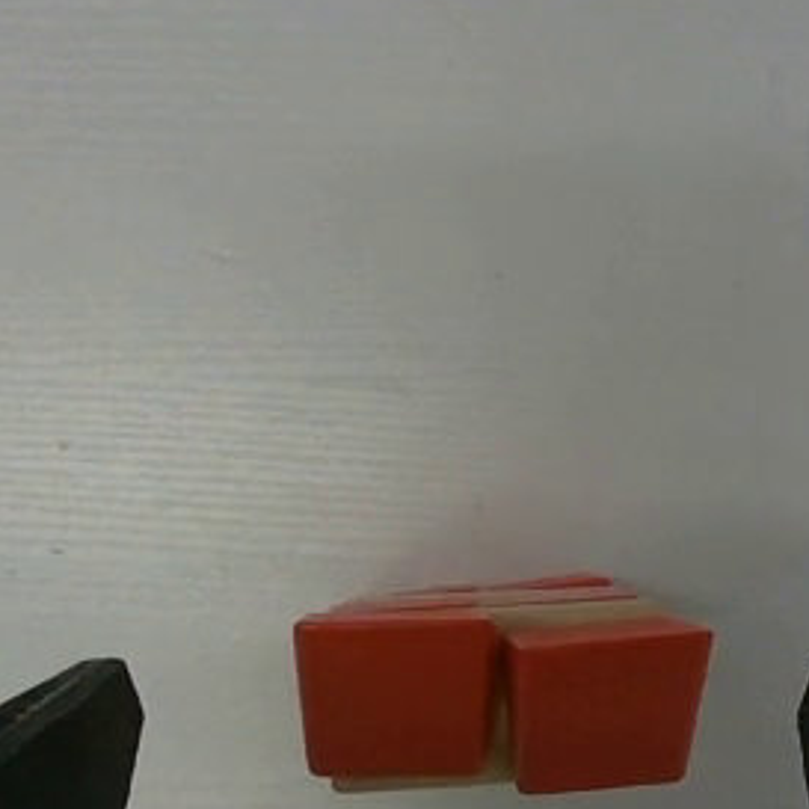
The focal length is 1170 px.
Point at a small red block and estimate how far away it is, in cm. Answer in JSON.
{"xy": [606, 694], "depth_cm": 17.9}
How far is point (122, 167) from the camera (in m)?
0.284
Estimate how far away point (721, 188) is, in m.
0.288
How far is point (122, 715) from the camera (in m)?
0.149
